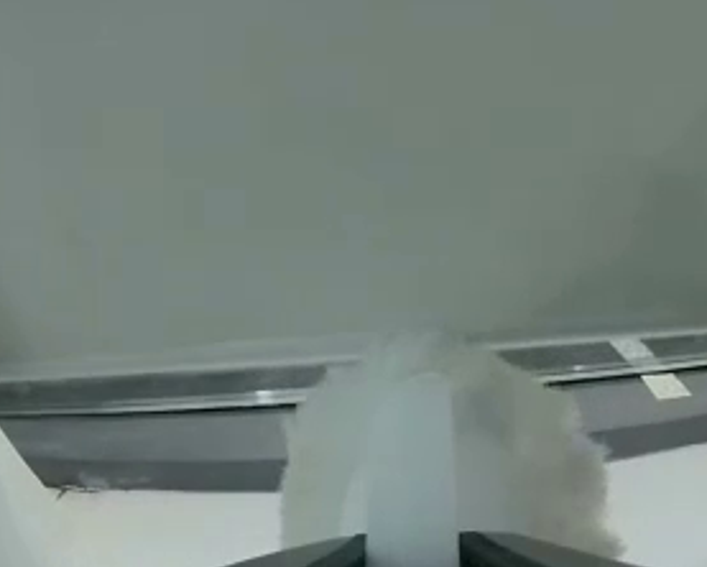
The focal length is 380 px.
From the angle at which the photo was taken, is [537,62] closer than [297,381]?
Yes

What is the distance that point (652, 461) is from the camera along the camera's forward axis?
27.3 cm

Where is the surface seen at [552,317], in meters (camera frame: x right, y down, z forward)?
(0.231, 0.035, 0.410)

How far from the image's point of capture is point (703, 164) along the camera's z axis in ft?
1.048

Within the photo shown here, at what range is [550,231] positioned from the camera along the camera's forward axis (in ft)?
1.227

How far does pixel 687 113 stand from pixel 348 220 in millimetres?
374

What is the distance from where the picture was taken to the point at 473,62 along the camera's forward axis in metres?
0.328

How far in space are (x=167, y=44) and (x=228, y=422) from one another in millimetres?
376

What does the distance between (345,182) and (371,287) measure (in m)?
0.113

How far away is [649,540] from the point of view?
0.210m

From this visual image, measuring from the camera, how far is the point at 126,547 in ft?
0.925

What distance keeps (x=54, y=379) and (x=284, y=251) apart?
1.290 ft

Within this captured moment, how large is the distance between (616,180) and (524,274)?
14.0 centimetres

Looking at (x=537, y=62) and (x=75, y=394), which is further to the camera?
(x=75, y=394)

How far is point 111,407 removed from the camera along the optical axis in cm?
41.9

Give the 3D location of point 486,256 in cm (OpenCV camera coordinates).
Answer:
(13.9, -3.1, 39.3)

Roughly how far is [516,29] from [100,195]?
450 mm

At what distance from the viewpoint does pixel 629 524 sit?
0.226 meters

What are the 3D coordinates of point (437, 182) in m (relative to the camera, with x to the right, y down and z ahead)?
(0.080, -0.100, 0.372)

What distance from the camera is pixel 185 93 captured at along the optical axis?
36.2cm

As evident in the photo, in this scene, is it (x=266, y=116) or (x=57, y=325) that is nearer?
(x=266, y=116)
